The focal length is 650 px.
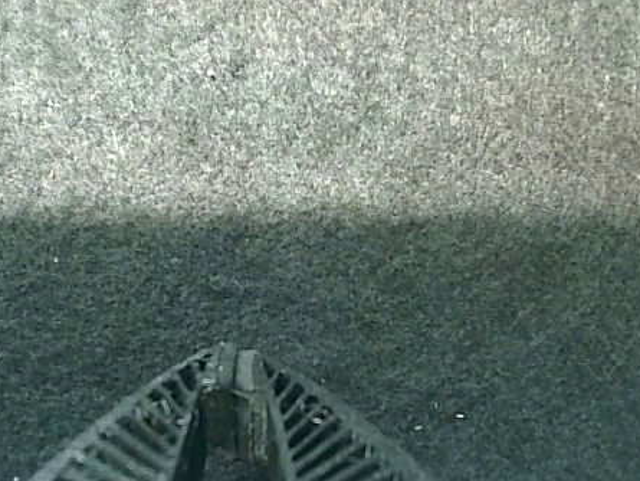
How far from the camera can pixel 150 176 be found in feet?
0.485

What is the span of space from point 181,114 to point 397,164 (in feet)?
0.167

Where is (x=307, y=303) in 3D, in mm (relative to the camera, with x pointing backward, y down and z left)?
(-142, 14, 3)

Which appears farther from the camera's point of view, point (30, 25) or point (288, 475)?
point (30, 25)

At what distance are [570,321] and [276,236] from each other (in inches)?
2.59

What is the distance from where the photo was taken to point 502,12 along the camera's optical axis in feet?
0.507

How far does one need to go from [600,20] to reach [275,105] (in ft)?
0.251

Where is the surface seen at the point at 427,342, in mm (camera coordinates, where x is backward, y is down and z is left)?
(-140, 22, -23)

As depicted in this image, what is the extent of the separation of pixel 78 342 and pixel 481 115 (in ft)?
0.339

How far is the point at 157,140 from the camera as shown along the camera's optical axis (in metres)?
0.149

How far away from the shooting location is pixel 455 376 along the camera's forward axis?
0.139 meters

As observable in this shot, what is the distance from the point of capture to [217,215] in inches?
5.75

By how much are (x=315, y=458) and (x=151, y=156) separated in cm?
8.2

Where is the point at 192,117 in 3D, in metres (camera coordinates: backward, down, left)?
(-0.150, -0.028, 0.030)

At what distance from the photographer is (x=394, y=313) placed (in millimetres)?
142

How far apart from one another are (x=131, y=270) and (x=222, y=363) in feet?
0.119

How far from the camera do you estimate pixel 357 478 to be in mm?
96

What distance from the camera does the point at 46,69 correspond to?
153 millimetres

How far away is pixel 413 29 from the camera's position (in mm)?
154

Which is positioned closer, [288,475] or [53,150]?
[288,475]
